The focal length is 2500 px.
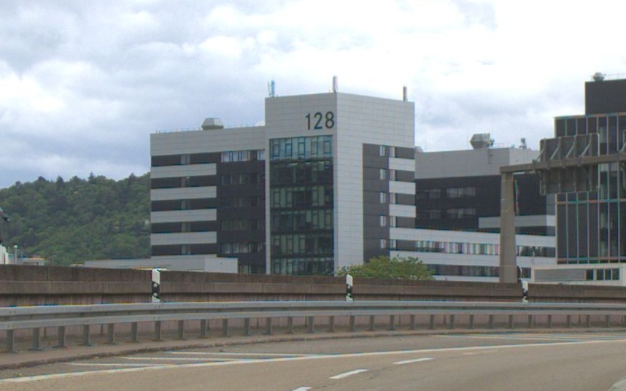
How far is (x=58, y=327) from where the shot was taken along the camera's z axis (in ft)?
120

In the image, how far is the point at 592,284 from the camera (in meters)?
75.3

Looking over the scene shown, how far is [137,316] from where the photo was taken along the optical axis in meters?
39.6

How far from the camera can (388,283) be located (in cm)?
5786

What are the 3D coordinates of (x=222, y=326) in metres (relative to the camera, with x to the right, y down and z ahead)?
(-1.66, 2.38, 45.69)

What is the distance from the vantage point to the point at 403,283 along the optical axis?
193 ft

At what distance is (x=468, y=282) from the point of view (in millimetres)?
72702

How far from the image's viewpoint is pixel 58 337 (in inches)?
1444

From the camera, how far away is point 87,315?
122ft

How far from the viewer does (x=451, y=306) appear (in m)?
58.2
